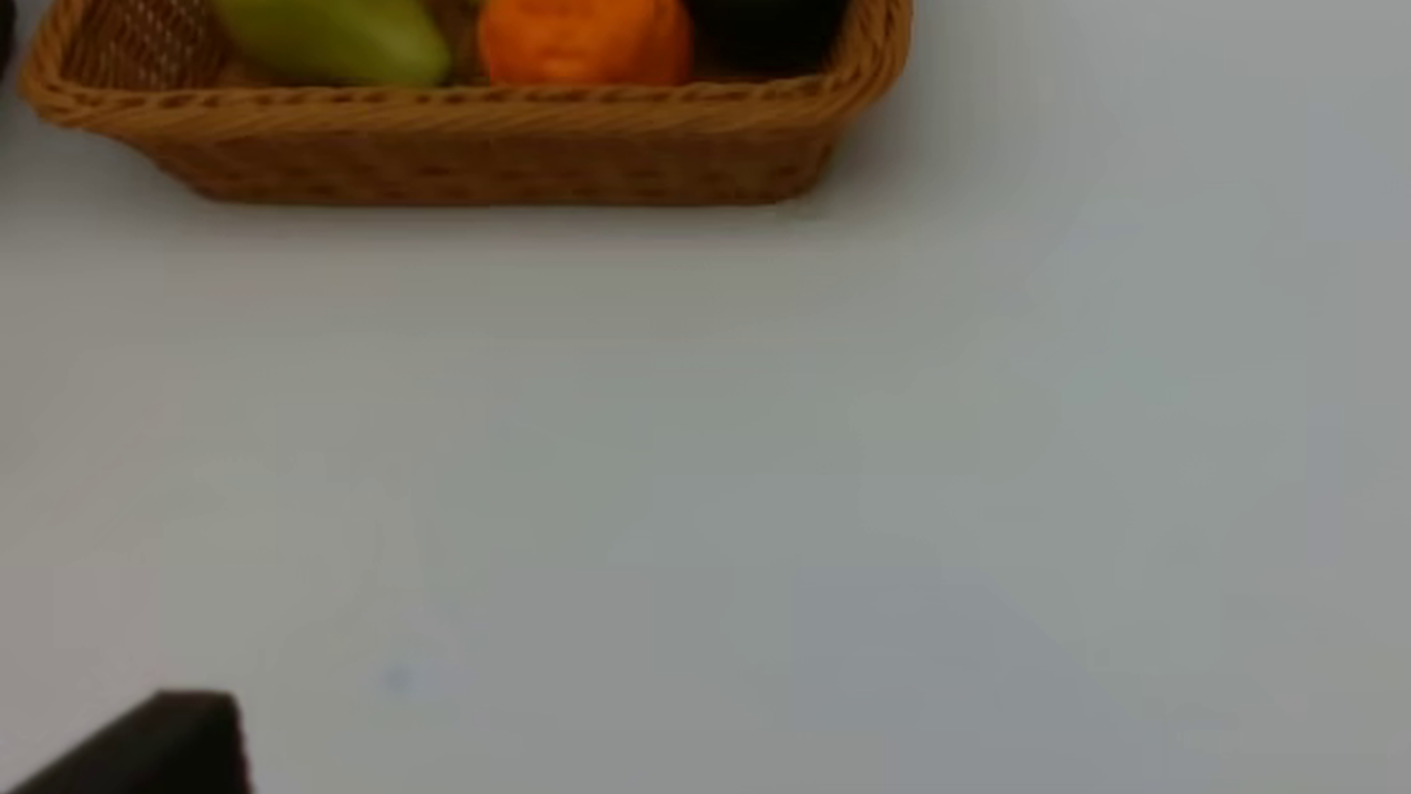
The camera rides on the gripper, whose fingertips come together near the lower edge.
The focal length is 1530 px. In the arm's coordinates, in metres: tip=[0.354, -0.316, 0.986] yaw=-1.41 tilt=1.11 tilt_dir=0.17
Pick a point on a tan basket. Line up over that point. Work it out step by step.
Tan basket: at (511, 162)
Where the gripper would land: below the image
Gap right in the image ≈ -0.109 m
Gap up in the image ≈ 0.341 m
Image right, in the arm's axes = (cos(yaw), sin(yaw)) = (cos(-1.41), sin(-1.41)) = (0.160, -0.987)
Image up, in the arm's axes = (-sin(yaw), cos(yaw)) = (0.987, 0.160)
Move = gap right × image right + gap up × image up = -0.109 × (0.160, -0.987) + 0.341 × (0.987, 0.160) = (0.319, 0.162) m
Goal = tip + move = (0.354, -0.316) + (0.319, 0.162) = (0.673, -0.154) m
Distance to move = √(0.319² + 0.162²) = 0.358 m
Lined up already (within 0.02 m)? 0.358 ≥ 0.02, so no
